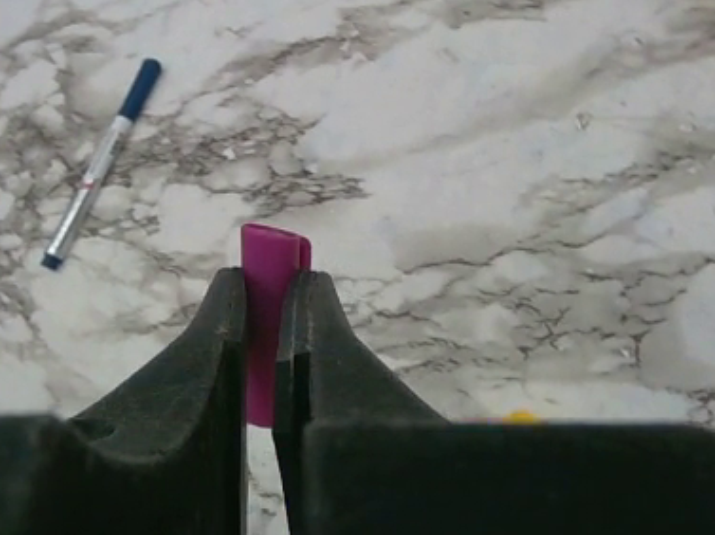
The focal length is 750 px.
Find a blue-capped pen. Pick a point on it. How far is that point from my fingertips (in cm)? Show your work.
Where the fingertips would meet: at (274, 285), depth: about 14.9 cm
Blue-capped pen: at (84, 198), depth: about 43.7 cm
Ahead = object depth - fingertip depth = 43.7 - 14.9 = 28.8 cm
Right of the fingertips: about -12.5 cm
Down from the fingertips: about -1.5 cm
Straight-line distance = sqrt(ahead^2 + right^2 + down^2) = sqrt(28.8^2 + (-12.5)^2 + (-1.5)^2) = 31.4 cm
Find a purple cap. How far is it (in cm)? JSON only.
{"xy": [274, 255], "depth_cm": 14.1}
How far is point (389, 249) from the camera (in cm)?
34.0
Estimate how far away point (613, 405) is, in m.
0.27
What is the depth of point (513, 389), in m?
0.29
